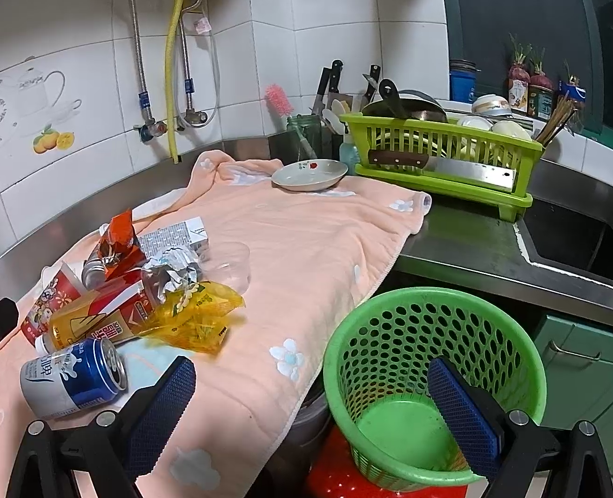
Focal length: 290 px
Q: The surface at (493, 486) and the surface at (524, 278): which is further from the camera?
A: the surface at (524, 278)
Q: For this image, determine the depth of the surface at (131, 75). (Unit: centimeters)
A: about 49.3 cm
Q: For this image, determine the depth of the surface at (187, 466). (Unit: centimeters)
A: about 16.1 cm
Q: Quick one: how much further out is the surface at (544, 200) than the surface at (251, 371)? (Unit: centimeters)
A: about 37.0 cm
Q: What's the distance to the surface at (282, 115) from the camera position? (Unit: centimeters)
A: about 73.7 cm
